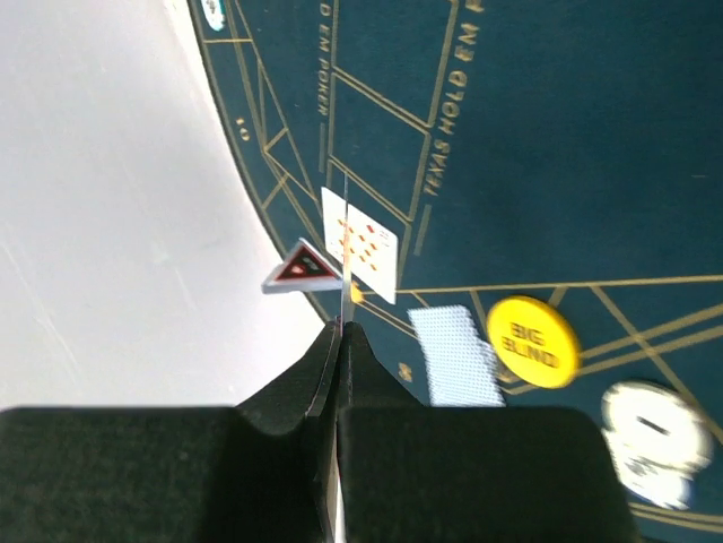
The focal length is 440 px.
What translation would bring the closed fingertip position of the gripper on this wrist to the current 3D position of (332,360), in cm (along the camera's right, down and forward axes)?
(-0.1, 0.1, -4.2)

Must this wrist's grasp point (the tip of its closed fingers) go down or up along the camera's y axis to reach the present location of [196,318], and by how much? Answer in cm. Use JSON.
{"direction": "down", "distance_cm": 2.6}

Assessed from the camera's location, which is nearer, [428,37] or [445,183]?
[428,37]

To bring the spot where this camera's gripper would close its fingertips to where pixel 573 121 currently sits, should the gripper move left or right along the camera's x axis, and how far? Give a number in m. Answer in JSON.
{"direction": "right", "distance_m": 0.087}

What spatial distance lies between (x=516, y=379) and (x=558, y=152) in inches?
5.26

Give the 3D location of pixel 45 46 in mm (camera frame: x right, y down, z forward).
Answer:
(-306, -220, 420)

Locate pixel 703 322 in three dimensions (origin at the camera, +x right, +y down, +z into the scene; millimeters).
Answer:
(123, 17, 159)

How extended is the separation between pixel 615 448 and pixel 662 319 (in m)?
0.08

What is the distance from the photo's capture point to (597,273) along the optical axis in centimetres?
18.6

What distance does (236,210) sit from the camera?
50.6 cm

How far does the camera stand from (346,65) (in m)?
0.27

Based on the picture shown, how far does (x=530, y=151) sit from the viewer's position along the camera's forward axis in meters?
0.19

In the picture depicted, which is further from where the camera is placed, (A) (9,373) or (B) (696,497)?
(A) (9,373)

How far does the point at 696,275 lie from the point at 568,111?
0.247 ft

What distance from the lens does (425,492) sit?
3.0cm

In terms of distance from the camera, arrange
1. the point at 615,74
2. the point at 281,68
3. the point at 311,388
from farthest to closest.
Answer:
the point at 281,68
the point at 615,74
the point at 311,388

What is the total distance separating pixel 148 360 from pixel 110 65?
0.30m

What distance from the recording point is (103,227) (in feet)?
1.43

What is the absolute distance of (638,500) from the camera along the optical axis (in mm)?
217

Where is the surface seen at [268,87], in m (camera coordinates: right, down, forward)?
(-0.078, -0.152, 0.353)

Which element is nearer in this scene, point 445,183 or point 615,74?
point 615,74

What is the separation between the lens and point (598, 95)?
0.16m

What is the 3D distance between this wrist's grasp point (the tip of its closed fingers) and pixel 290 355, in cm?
39.4

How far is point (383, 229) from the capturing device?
0.30m

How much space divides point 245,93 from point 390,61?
206 millimetres

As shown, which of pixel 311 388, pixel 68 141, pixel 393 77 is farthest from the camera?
pixel 68 141

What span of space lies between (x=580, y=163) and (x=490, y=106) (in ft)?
0.16
